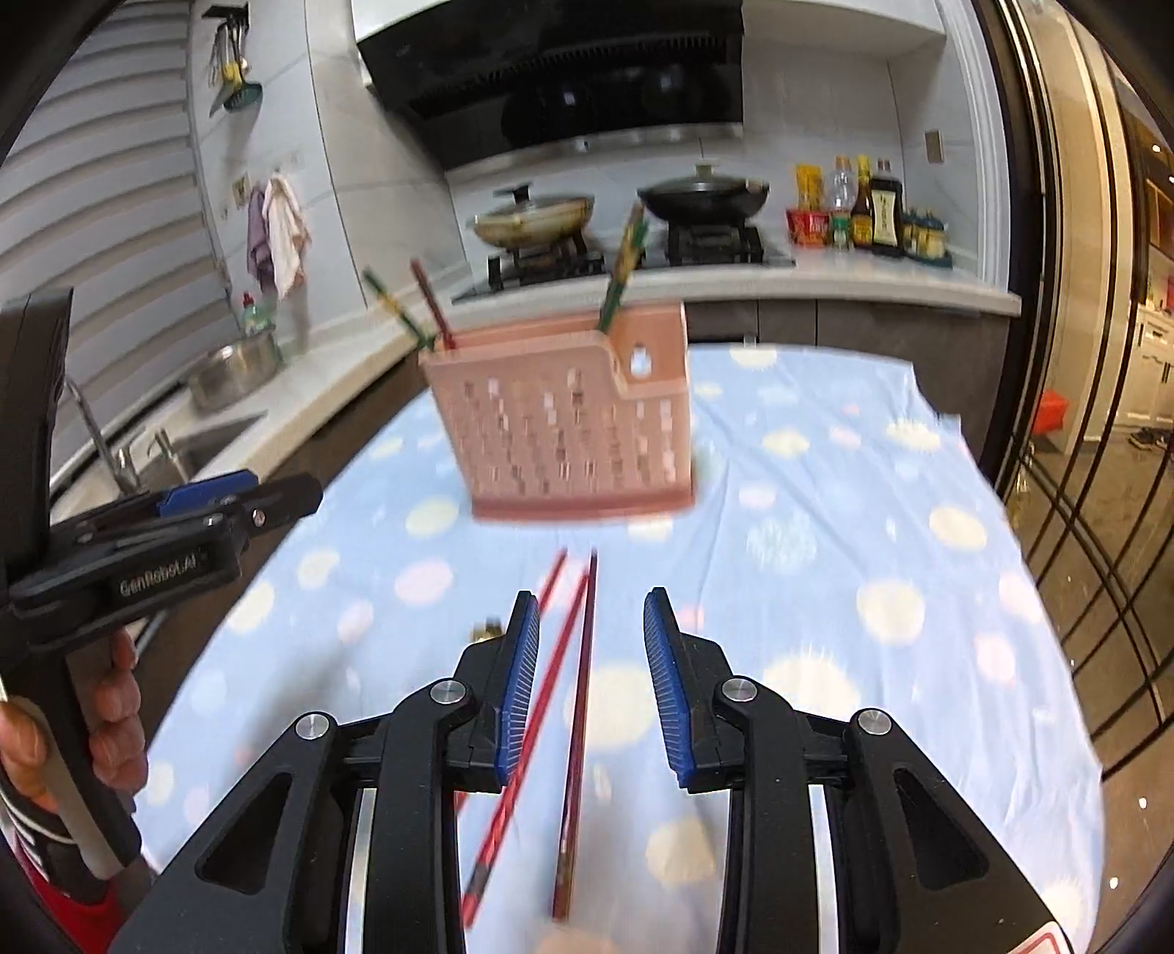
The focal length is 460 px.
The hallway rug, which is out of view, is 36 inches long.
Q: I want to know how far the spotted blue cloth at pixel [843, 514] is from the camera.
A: Around 30.9 cm
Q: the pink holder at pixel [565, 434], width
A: Around 17.6 cm
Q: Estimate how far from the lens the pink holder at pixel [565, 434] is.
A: Around 31.2 cm
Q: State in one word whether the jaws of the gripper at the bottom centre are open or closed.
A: Open
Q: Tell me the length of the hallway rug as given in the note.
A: The hallway rug is 36 inches long.
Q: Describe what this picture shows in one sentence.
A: A black gripper with blue pads is held over chopsticks on a polka-dot tablecloth in a kitchen, with a pink perforated holder, a second gripper and a stove with two covered pans also in view.
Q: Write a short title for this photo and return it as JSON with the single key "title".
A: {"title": "Gripper Reaching Over a Kitchen Table"}
